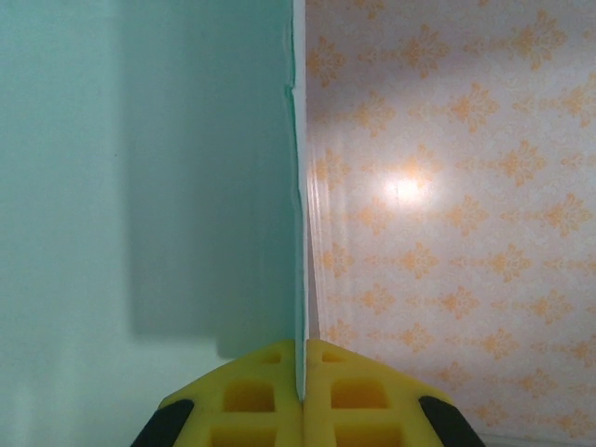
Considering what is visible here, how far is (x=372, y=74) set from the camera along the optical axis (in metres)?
0.460

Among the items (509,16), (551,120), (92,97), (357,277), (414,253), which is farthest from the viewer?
(357,277)

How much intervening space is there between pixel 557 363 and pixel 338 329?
337 mm

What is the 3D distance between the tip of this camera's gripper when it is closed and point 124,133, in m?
0.084

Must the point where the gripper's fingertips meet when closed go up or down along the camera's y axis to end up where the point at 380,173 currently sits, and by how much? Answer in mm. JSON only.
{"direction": "up", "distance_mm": 100}

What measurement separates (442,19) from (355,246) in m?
0.316

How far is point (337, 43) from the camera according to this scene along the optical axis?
45.5 centimetres

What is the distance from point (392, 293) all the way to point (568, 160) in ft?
0.966

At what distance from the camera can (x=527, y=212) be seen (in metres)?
0.481

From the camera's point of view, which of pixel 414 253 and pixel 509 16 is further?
pixel 414 253

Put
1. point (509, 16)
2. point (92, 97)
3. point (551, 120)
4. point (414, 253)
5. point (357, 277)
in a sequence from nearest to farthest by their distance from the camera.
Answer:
point (92, 97) → point (509, 16) → point (551, 120) → point (414, 253) → point (357, 277)

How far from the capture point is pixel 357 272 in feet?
1.869

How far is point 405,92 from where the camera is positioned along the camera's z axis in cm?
46.0

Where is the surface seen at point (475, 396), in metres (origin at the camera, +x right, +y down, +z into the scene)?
(0.292, 0.296, 0.607)

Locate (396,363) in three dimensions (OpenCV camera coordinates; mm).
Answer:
(162, 246, 623)

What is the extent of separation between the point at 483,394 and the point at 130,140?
0.683 meters

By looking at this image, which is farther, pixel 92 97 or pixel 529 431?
pixel 529 431

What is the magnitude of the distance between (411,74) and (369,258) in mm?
263

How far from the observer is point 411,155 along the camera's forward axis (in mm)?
487

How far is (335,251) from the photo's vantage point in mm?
564

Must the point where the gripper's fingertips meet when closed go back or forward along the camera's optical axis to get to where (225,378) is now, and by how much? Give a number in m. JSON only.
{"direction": "back", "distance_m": 0.020}

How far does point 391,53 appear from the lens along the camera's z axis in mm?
447

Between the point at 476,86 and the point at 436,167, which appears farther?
the point at 436,167

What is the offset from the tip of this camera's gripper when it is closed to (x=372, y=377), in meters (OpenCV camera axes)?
(0.013, -0.005, -0.023)

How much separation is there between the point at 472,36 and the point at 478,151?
0.448 ft

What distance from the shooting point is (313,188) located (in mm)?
534

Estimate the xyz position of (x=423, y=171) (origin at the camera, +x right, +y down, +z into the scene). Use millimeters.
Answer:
(164, -66, 492)
